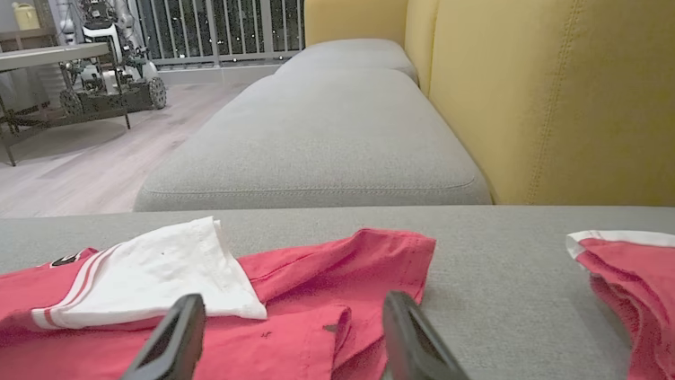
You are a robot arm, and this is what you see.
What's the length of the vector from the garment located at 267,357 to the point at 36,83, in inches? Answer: 145.8 inches
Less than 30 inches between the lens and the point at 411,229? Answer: Yes
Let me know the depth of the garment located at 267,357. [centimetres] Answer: 21.9 centimetres
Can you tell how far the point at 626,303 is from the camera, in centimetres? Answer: 26.6 centimetres
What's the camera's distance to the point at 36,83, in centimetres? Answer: 311.6 centimetres
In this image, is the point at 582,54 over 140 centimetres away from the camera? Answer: No
